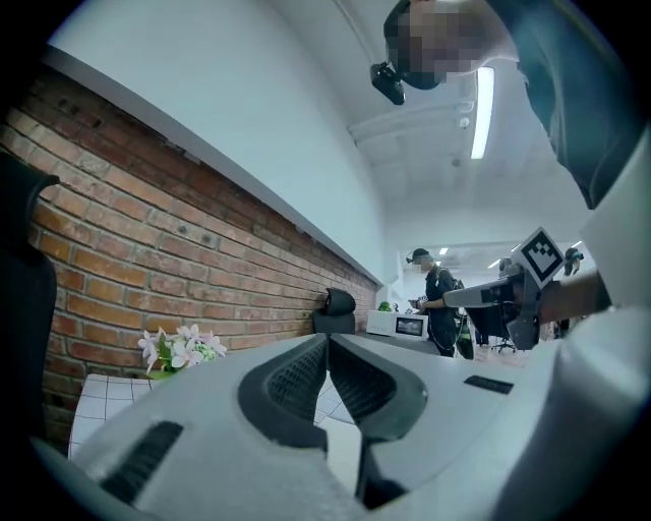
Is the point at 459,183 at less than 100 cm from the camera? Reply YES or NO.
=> NO
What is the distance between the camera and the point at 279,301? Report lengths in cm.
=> Roughly 72.3 cm.
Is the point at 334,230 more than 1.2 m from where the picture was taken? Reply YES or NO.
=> NO
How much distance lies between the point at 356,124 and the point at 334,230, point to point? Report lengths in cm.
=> 137.2 cm or so.
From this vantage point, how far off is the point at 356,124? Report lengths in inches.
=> The depth is 52.5 in.
